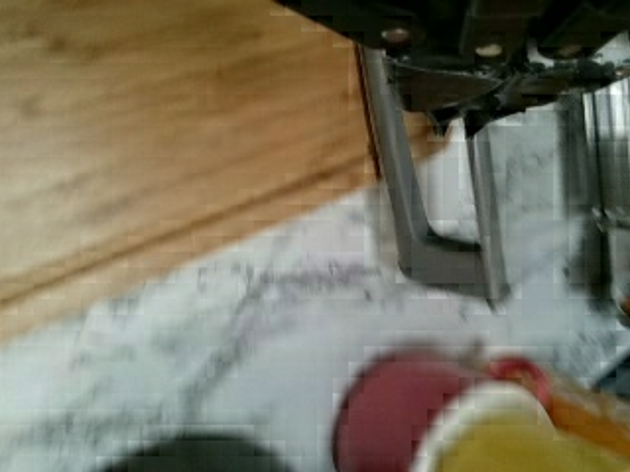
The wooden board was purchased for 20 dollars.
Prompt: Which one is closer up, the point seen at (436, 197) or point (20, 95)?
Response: point (20, 95)

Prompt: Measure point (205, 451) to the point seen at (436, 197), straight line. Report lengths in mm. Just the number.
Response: 208

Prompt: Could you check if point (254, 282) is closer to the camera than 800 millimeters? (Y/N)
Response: Y

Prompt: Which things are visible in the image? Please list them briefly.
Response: Wooden board, marble-patterned surface, gripper, several blurred colourful items.

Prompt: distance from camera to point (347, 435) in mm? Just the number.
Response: 360

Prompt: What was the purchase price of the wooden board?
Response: 20 dollars.

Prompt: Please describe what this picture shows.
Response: The picture is a blurry close view of a white, grey-veined marble-patterned surface with a wooden board on it, a dark gripper at the upper right, and dark red, white and yellow items along the bottom edge.

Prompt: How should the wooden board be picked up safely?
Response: Grip it firmly by its edge.

